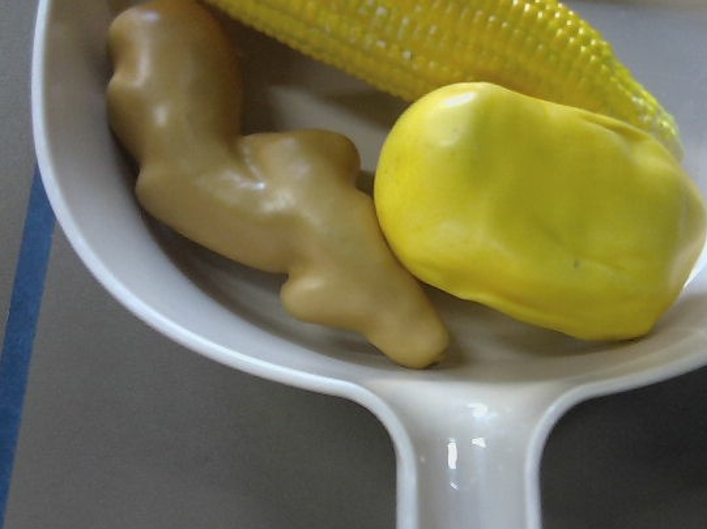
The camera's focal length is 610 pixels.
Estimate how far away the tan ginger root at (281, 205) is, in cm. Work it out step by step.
True span ~ 12.4 cm
Edges: (110, 49), (442, 352)
Apparent span = sqrt((442 - 110)**2 + (352 - 49)**2) = 449 px
Distance from the camera = focal length * true span / apparent span = 610 * 12.4 / 449 = 16.8 cm
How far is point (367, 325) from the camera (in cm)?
16.6
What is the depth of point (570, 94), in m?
0.167
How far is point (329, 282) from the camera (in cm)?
16.2
